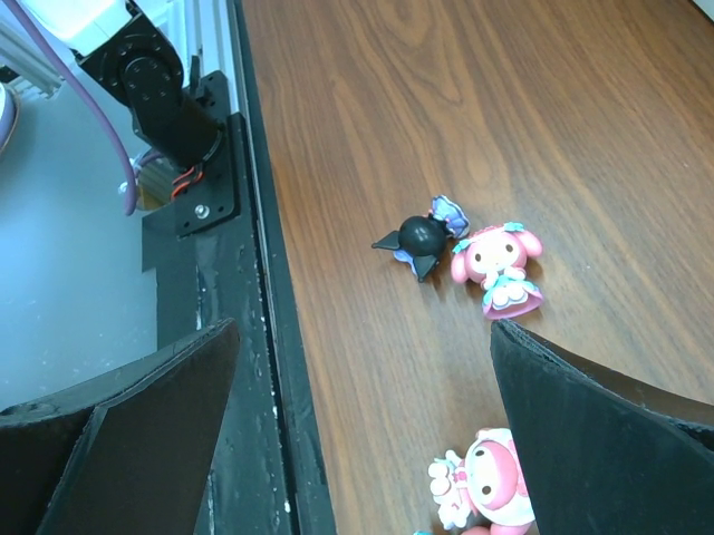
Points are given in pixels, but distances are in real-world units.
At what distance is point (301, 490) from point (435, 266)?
0.186 meters

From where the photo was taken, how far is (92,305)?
17.35 inches

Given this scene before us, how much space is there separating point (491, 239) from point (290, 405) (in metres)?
0.191

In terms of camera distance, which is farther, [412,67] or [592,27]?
[412,67]

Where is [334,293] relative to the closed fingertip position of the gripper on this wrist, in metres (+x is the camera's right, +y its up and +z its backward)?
(-0.024, 0.003, -0.199)

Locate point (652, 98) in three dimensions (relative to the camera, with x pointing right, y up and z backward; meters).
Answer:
(0.203, 0.125, -0.307)

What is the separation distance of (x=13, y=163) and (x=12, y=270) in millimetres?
183

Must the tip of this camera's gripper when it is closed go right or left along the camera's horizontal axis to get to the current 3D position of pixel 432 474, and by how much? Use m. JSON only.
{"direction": "right", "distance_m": 0.039}

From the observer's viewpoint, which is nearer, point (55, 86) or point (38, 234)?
point (38, 234)

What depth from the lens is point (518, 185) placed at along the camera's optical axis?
1.057 feet

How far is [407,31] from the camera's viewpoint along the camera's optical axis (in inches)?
16.46

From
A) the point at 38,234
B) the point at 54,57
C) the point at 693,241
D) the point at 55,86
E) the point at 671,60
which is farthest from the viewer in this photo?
the point at 55,86

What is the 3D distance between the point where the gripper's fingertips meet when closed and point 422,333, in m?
0.168

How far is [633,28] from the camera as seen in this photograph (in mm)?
331

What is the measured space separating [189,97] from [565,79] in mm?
326

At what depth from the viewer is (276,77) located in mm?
467

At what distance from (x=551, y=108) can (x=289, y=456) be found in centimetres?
32.7

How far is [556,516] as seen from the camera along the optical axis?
0.322 feet

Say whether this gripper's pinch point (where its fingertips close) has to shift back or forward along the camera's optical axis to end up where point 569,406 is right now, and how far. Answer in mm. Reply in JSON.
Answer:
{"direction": "back", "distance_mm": 58}

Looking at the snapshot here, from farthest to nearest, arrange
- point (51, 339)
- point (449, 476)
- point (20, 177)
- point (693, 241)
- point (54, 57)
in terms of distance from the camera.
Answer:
point (20, 177)
point (51, 339)
point (54, 57)
point (693, 241)
point (449, 476)

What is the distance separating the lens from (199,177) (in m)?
0.434

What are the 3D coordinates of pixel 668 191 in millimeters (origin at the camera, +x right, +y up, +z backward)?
(197, 54, -282)

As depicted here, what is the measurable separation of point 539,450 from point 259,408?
265 mm

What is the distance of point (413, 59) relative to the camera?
402 mm

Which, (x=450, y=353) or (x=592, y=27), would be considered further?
(x=592, y=27)

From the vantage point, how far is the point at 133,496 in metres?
0.083

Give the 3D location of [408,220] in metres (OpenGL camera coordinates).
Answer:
(0.030, 0.038, -0.310)
